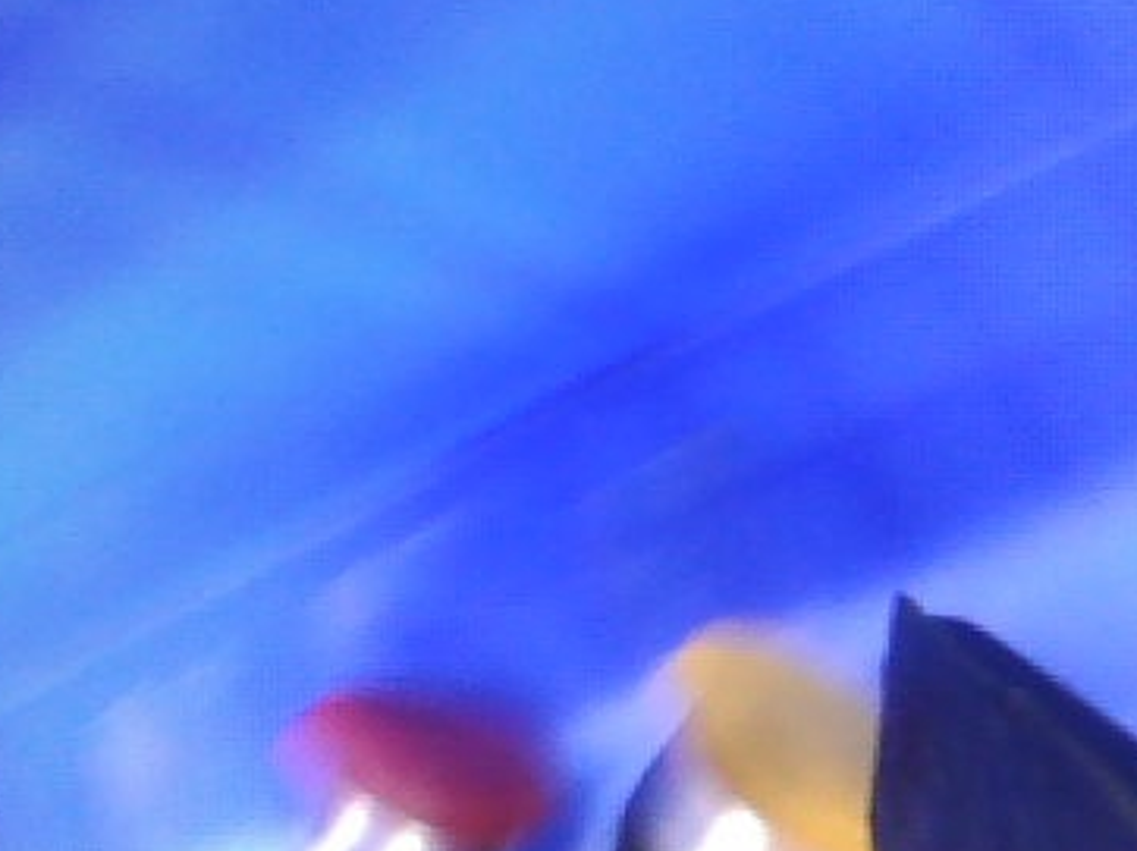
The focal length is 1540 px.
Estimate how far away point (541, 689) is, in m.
0.24
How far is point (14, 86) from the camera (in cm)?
14.4
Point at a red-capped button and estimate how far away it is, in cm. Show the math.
Location: (450, 764)
Opposite edges: (316, 706), (548, 811)
Apparent size = √((548 - 316)² + (811 - 706)²) = 255 px
True size ≈ 3.5 cm
Depth = focal length · true size / apparent size = 1540 · 3.5 / 255 = 21.1 cm
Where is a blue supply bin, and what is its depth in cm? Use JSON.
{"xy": [193, 168], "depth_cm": 16.3}
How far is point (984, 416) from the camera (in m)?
0.21
